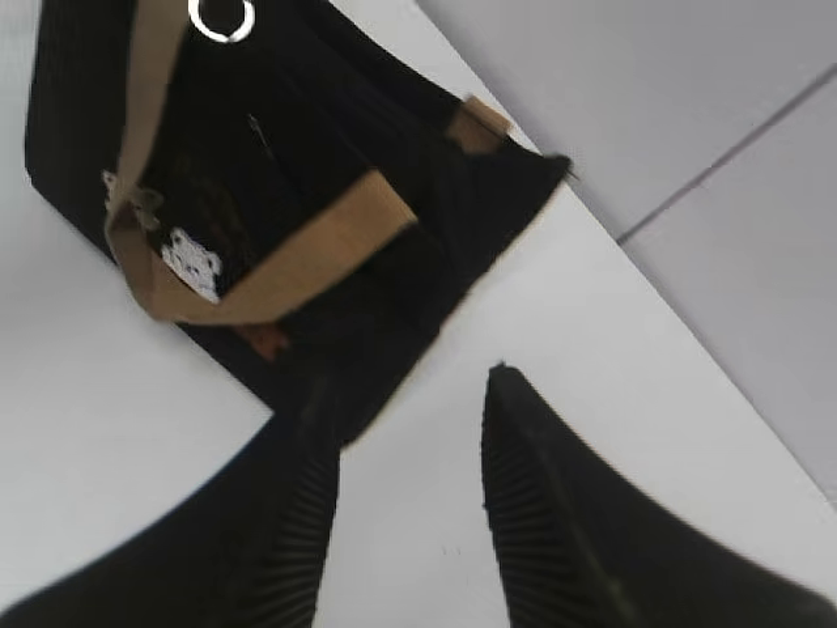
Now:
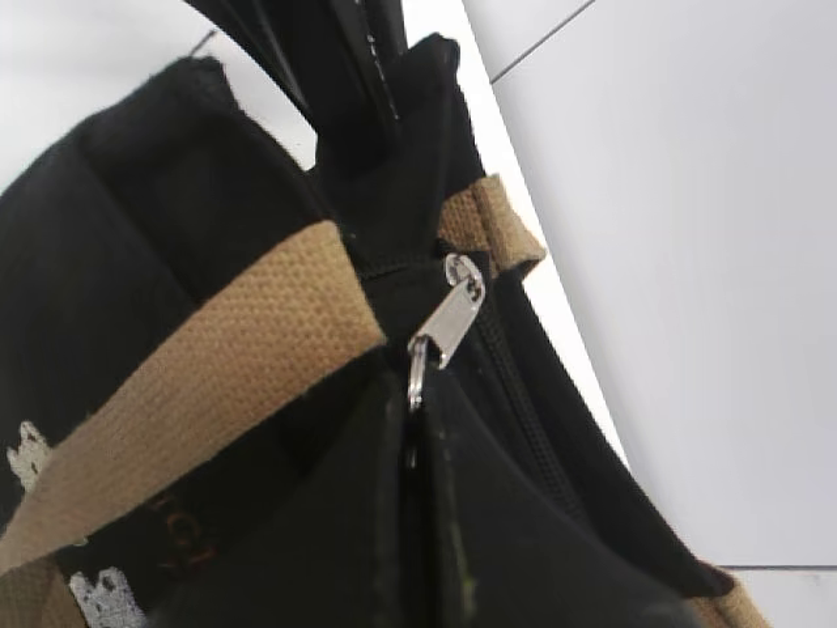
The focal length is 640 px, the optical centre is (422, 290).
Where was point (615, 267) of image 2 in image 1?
[502, 33]
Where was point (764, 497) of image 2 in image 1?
[655, 145]
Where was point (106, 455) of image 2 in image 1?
[135, 140]
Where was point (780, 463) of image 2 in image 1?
[654, 113]
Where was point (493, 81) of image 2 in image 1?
out of view
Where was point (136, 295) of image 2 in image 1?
[109, 46]
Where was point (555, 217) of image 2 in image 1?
[449, 19]
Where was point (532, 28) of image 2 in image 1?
out of view
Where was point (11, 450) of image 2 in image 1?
[106, 201]
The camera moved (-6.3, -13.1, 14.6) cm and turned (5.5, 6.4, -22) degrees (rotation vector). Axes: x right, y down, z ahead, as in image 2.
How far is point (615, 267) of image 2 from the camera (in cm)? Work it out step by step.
Same point in image 1: (502, 33)
Lens distortion: small
With the camera's turn undone = (502, 33) rotated by (-5.5, -6.4, 22) degrees = (505, 136)
Shift in y = 136 - 267 = -131 px
Pixels from centre = 136 - 290 = -154 px
Depth = (focal length * move down - pixels from centre * move ahead) / shift = (640 * (-13.1) - (-154) * 14.6) / (-131) = (-8384 - (-2248.4)) / (-131) = -6135.6 / (-131) = 46.8 cm
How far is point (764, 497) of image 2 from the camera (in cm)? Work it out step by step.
Same point in image 1: (655, 145)
Lens distortion: small
With the camera's turn undone = (655, 145) rotated by (-5.5, -6.4, 22) degrees = (600, 291)
Shift in y = 291 - 497 = -206 px
Pixels from centre = 291 - 290 = 1 px
Depth = (focal length * move down - pixels from centre * move ahead) / shift = (640 * (-13.1) - 1 * 14.6) / (-206) = (-8384 - 14.6) / (-206) = -8398.6 / (-206) = 40.8 cm
